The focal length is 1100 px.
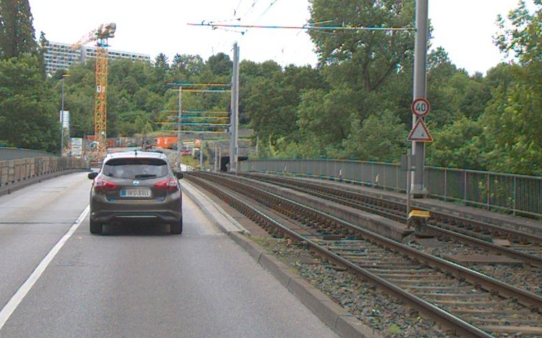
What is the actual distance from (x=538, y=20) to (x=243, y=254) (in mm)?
17532

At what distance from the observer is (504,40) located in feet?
98.4

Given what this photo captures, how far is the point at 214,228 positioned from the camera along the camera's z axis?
2256 cm

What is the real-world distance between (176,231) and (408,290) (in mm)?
7547

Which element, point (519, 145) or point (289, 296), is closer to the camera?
point (289, 296)

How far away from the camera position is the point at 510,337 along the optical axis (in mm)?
10646

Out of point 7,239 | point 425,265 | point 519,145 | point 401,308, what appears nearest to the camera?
point 401,308

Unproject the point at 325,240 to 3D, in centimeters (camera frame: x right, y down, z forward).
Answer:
(98, 125, 2046)

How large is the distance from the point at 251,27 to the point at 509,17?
9.02 meters

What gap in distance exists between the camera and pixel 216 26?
35781 mm

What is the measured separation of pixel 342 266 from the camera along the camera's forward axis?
15100 mm

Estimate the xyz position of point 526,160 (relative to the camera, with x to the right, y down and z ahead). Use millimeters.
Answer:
(6527, -209, 29133)

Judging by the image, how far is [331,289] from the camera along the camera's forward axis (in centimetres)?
1217

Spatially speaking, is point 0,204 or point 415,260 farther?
point 0,204

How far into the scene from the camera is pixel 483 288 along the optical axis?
14.3m

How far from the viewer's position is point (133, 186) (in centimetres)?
1974

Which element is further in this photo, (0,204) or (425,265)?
(0,204)

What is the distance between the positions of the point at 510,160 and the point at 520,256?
11876mm

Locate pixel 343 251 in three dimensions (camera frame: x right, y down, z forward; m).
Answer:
(1.18, 1.30, 18.48)

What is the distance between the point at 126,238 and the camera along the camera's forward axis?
19320mm

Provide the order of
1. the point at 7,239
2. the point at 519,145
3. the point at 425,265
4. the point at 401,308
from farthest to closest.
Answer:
the point at 519,145
the point at 7,239
the point at 425,265
the point at 401,308

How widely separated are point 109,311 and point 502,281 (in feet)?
17.6

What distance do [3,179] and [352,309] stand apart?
93.6ft
